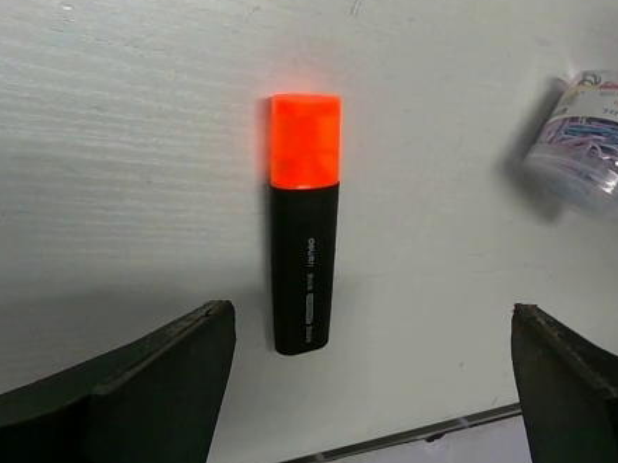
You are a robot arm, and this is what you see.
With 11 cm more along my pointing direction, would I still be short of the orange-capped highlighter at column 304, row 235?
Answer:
no
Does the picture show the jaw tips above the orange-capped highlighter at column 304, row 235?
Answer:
no
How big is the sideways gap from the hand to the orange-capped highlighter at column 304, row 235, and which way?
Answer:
left: 2.8 cm
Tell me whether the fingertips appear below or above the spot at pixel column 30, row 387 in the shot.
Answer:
above
